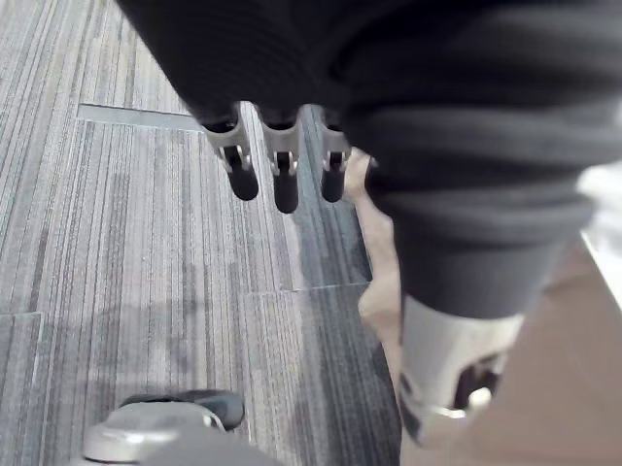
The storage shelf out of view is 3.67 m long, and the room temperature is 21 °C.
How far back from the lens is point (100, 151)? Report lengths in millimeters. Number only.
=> 580
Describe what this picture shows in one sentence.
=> A close-up, slightly blurry view of robotic fingers with metallic joints and dark coverings, seen from above a floor with a tan object at the right.
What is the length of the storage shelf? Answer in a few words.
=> 3.67 m
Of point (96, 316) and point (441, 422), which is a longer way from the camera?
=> point (96, 316)
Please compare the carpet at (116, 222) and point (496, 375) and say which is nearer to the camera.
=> point (496, 375)
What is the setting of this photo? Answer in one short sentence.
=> It is an indoor space with a streaked, carpet-like floor.
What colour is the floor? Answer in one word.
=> Gray
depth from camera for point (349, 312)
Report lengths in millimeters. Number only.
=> 616
